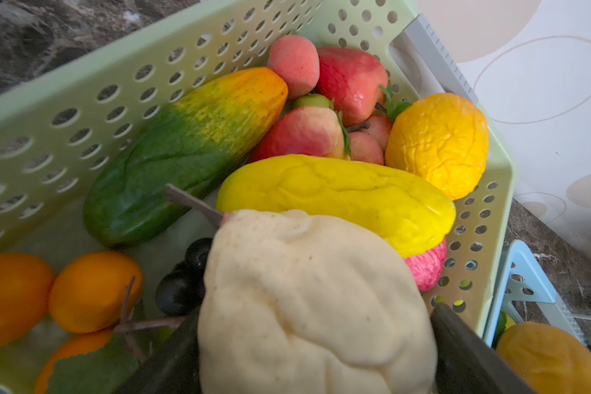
left or right from the gripper to the green basket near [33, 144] ... left
lens-to-fruit near [202, 134] distance (centimeters) ... 12.9
the green basket along-axis offset from the gripper tips (centimeters) ... 2.0
Wrist camera up/down from the gripper axis toward the fruit near [202, 134] ... up
gripper lateral delta to the fruit near [202, 134] (centimeters; use signs: + is right) ... -5.7
Hand cam up/down from the tool axis for the green basket ... up
